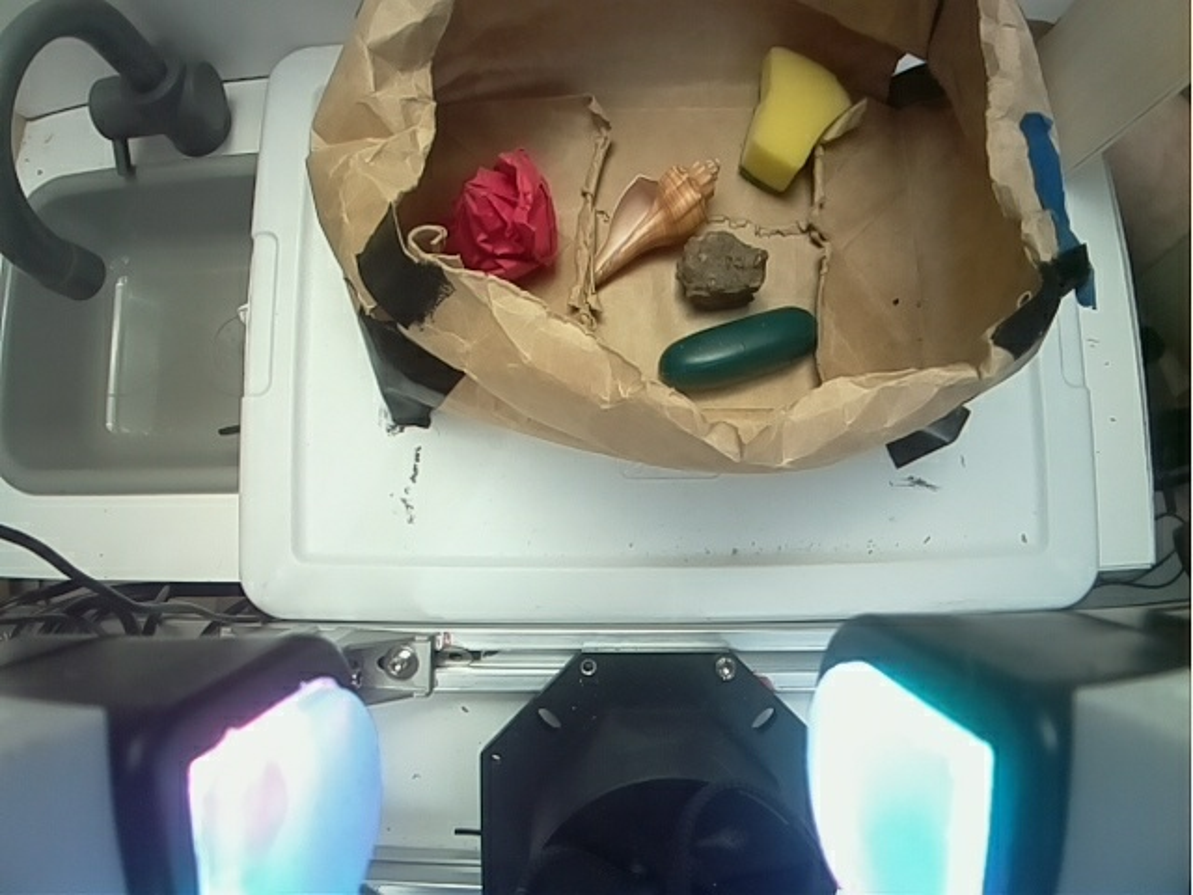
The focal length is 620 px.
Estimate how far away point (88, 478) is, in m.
0.323
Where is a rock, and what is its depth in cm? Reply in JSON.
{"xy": [718, 269], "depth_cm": 26.1}
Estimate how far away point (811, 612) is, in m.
0.278
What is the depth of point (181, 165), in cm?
33.0
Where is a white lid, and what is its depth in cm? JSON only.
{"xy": [670, 541], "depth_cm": 28.3}
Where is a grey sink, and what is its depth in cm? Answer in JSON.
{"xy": [122, 357], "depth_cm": 38.7}
